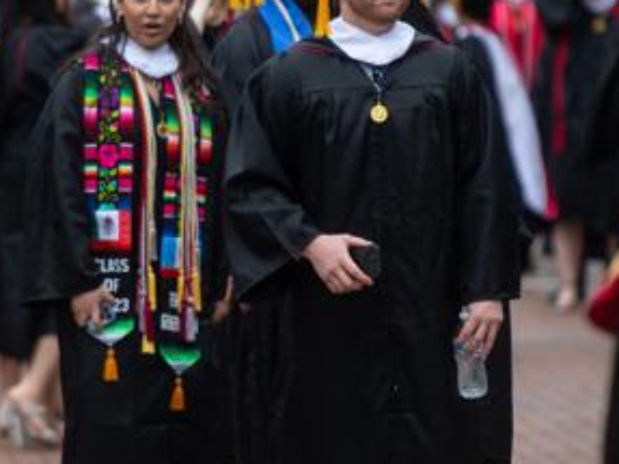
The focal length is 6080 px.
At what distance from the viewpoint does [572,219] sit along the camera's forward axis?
33477 millimetres

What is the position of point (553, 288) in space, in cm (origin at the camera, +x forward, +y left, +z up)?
(3573, -143, -33)

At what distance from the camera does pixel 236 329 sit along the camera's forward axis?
16.9 m

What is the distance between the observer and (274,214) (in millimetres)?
15369

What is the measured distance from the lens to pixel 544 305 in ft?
114

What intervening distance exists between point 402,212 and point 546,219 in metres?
18.0

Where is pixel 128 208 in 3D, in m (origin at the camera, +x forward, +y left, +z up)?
(16.84, 0.50, 0.07)

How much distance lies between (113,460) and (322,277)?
1.73 m

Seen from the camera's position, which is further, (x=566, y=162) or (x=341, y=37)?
(x=566, y=162)

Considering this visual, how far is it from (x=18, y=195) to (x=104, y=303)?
8455 mm

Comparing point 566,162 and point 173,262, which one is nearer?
point 173,262

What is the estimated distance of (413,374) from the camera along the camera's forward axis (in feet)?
50.8

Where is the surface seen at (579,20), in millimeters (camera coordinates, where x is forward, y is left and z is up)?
(33816, -1497, 1174)

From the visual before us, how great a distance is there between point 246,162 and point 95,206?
1.36 m

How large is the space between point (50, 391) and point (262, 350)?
30.5 feet

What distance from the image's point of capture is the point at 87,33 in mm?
26153

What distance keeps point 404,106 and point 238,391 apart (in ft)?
6.24

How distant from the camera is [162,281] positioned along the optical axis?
55.2 feet

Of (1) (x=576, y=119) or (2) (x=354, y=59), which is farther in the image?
(1) (x=576, y=119)

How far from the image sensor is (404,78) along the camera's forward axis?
51.0 ft

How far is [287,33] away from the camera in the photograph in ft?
60.3
